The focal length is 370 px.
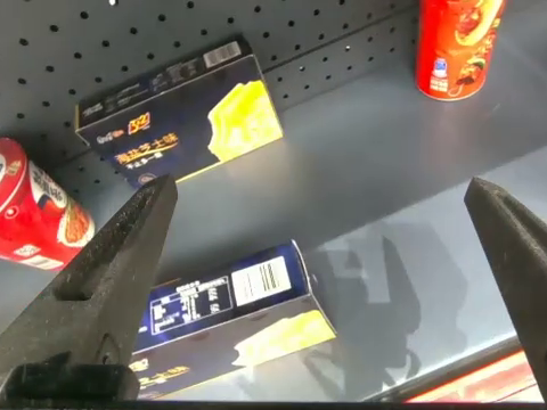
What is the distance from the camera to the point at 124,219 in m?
0.098

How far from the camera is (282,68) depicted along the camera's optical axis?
36.6cm

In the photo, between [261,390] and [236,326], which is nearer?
[236,326]

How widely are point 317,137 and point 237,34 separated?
0.120 meters

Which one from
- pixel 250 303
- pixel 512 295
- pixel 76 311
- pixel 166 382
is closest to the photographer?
pixel 76 311

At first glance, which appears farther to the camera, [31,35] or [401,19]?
[401,19]

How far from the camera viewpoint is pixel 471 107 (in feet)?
1.151

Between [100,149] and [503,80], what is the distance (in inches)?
15.38

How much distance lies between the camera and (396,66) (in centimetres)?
39.5

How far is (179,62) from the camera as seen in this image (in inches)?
12.86

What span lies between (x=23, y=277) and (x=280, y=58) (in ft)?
1.088

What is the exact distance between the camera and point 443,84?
33.8 centimetres

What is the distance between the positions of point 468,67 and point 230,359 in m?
0.306

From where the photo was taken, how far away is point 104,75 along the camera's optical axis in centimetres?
32.1

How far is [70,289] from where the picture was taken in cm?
8.0

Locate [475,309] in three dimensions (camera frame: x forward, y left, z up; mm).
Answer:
(260, -145, -75)

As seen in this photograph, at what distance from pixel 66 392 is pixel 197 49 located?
31.5 centimetres

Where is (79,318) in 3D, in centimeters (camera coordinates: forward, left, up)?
(7.2, 3.7, -2.2)

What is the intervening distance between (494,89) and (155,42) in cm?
32.0

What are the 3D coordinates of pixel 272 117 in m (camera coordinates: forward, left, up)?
(0.363, 0.000, 0.084)

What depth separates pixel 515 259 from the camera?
0.304 feet

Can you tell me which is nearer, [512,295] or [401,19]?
[512,295]

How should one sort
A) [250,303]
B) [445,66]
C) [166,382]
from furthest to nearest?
1. [445,66]
2. [166,382]
3. [250,303]
